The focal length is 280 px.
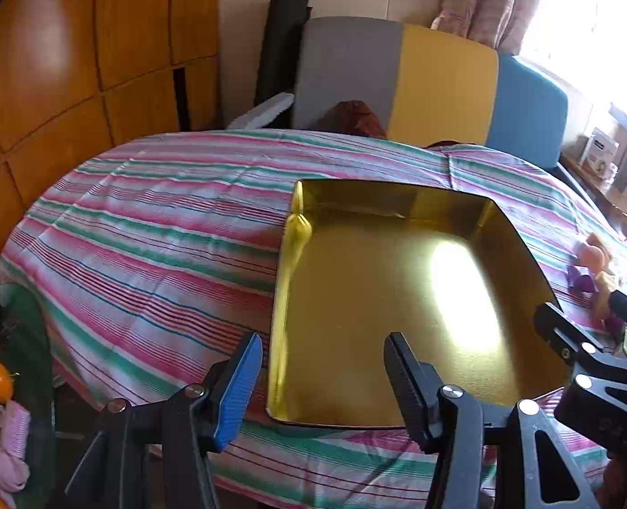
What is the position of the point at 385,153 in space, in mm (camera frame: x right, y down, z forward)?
(140, -200, 503)

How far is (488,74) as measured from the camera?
27.45 inches

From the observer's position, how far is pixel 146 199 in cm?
39.1

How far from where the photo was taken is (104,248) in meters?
0.306

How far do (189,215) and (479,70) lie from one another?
105.4 centimetres

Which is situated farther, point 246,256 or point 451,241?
point 451,241

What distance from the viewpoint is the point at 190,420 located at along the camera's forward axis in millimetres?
61

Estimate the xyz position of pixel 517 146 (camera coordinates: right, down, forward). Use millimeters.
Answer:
(787, -431, 791)

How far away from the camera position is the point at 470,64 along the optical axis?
70.2 cm

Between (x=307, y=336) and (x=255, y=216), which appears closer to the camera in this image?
(x=307, y=336)

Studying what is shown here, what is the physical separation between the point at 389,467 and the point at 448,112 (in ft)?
3.439

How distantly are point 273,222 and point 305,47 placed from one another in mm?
894

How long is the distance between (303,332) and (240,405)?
15.7cm

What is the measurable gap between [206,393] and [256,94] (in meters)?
1.260

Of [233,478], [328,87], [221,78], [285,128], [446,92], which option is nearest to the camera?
[233,478]

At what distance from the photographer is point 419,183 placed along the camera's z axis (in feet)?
1.430

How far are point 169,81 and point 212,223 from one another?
36.95 inches

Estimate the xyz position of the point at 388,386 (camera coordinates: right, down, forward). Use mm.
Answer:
(61, 109, 203)

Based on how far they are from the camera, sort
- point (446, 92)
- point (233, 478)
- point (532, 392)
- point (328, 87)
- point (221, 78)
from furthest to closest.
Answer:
point (221, 78), point (328, 87), point (446, 92), point (532, 392), point (233, 478)

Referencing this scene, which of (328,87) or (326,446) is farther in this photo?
(328,87)

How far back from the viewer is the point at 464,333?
0.238 m

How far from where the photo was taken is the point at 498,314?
252 millimetres

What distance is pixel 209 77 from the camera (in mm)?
1072
